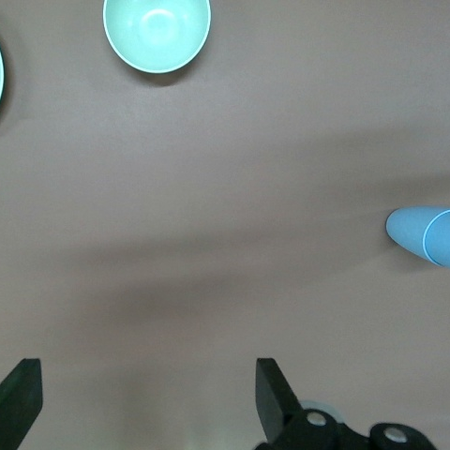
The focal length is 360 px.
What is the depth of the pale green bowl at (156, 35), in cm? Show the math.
Physical size ≈ 12.9 cm
Opposite edges: (107, 36), (206, 36)
Apparent size = 206 − 107 = 99 px
Distance = focal length × physical size ÷ apparent size = 360 × 12.9 ÷ 99 = 46.9 cm
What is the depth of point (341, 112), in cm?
53.8
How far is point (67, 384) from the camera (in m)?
0.613
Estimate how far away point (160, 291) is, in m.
0.585
